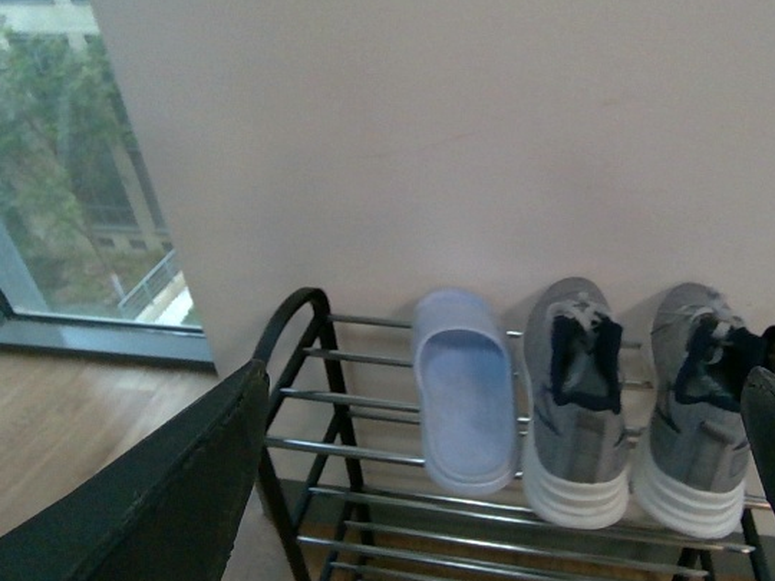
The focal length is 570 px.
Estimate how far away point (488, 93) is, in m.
0.498
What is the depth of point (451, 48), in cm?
48.1
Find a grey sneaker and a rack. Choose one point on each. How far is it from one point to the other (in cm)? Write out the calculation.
Grey sneaker: at (576, 448), depth ≈ 42.0 cm
Rack: at (355, 530), depth ≈ 83.0 cm
Offset in the image plane ≈ 35.3 cm
Depth offset = 83.0 − 42.0 = 41.0 cm
Straight-line distance = √(offset in the image plane² + depth offset²) = √(35.3² + 41.0²) = 54.1 cm
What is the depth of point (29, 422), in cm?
147.9
